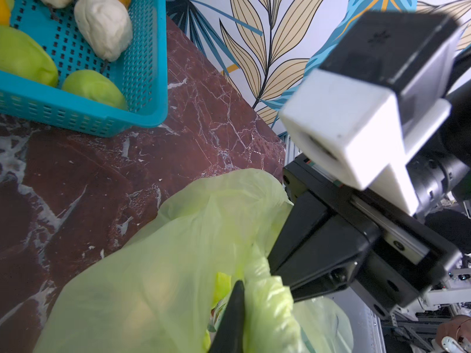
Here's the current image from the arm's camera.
The left/right gap between the gripper fingers and the teal basket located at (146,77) measures 15.3 cm left.
To line up on the teal basket, the camera view shows the gripper should go up.
The distance from the camera to the teal basket is 28.4 cm.
